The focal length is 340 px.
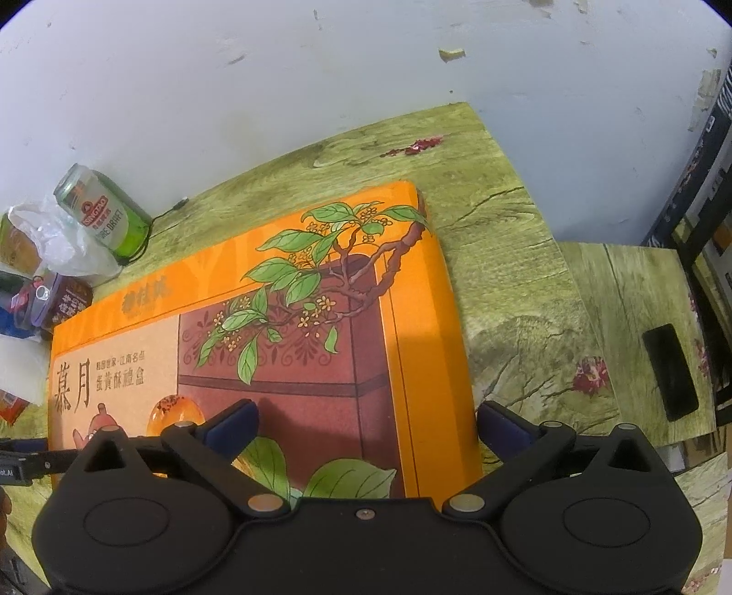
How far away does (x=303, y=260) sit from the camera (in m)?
0.17

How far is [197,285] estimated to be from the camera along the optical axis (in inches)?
7.42

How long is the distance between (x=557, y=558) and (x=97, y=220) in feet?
1.74

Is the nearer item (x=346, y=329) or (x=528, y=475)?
(x=528, y=475)

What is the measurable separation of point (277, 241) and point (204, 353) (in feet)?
0.23

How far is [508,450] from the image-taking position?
3.97 inches

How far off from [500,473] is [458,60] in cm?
40.8

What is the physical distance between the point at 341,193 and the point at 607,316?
49.0 centimetres

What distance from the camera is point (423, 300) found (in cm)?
14.0

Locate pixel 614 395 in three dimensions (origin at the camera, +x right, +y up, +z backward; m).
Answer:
(0.162, -0.049, -0.180)

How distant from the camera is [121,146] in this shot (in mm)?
321

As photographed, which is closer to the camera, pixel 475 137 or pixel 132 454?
pixel 132 454

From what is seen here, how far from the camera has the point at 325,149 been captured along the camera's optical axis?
1.229 ft

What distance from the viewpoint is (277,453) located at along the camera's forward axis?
0.13 meters

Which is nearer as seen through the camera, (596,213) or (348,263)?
(348,263)

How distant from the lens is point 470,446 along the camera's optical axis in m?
0.12

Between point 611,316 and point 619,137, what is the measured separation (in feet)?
1.01

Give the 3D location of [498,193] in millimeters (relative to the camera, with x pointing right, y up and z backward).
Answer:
(116, 113, -274)

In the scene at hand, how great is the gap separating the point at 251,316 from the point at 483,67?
1.238 ft

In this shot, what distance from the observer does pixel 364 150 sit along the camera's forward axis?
1.157ft

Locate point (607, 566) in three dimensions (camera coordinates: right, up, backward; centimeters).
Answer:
(3.7, -3.8, -3.3)

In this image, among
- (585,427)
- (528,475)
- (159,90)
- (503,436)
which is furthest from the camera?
(159,90)

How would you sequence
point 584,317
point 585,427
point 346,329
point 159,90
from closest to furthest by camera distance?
point 346,329 → point 585,427 → point 584,317 → point 159,90
